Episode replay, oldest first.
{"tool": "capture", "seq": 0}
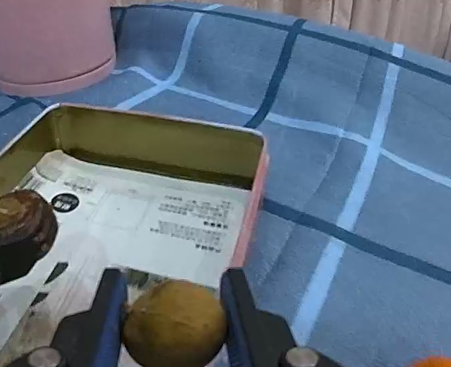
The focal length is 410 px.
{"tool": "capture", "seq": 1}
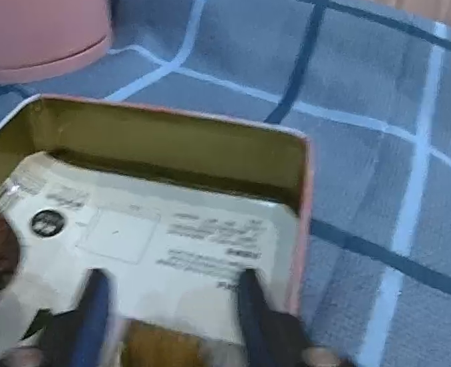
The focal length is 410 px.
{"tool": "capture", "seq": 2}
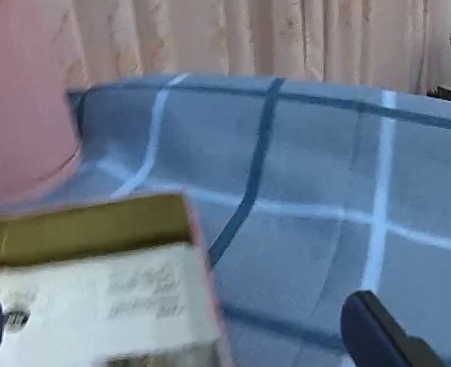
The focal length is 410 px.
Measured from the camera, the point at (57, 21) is 0.878 meters away.
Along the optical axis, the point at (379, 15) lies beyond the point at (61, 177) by 1.369 meters.
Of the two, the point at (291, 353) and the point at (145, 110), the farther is the point at (145, 110).
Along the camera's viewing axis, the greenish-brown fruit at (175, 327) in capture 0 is 0.095 meters out.
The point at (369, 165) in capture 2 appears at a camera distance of 0.313 meters.
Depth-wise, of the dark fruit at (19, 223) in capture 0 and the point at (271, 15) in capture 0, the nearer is the dark fruit at (19, 223) in capture 0.
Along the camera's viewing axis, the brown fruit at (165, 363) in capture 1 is 0.119 meters out.
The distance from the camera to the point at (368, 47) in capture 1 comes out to 0.300 meters.
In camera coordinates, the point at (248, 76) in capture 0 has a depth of 0.381 meters.
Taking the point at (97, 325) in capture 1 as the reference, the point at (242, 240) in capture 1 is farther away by 0.100 meters.
